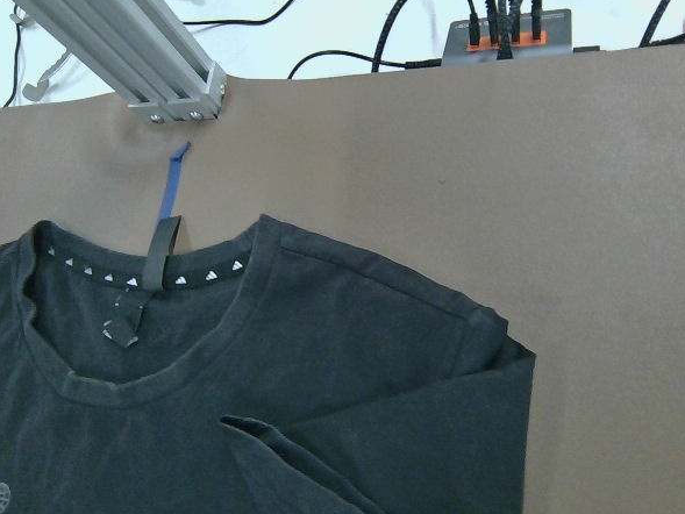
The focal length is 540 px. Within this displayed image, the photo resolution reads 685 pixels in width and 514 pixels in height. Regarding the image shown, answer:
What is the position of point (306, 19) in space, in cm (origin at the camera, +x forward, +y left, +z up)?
(52.7, 3.6, 23.4)

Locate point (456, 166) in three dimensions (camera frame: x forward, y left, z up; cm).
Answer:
(30.8, -6.5, 5.2)

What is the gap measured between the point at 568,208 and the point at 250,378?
0.636ft

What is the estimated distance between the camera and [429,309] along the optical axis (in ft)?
0.923

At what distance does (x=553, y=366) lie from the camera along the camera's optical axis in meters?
0.258

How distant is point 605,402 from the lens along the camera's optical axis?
24.6 cm

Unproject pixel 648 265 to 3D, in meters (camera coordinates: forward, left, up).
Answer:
(0.259, -0.147, -0.004)

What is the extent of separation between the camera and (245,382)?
301 mm

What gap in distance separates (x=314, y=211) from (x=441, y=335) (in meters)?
0.110

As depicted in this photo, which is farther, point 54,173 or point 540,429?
point 54,173

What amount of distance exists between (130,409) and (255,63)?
35.5 centimetres

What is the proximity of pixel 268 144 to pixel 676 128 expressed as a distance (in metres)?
0.234

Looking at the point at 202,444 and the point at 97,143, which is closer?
the point at 202,444

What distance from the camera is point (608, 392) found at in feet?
0.810

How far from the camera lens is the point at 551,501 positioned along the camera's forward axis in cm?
24.0

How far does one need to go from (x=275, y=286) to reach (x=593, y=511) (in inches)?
7.53

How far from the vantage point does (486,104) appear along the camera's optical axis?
31.5 cm

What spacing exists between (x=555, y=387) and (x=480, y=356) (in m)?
0.036

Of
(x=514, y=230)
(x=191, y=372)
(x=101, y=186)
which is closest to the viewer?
(x=514, y=230)

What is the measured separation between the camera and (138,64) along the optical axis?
12.75 inches

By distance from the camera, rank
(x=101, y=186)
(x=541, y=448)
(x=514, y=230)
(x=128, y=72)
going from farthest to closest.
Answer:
(x=101, y=186), (x=128, y=72), (x=514, y=230), (x=541, y=448)

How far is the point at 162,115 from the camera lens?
0.377m

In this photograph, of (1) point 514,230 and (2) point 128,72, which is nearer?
(1) point 514,230
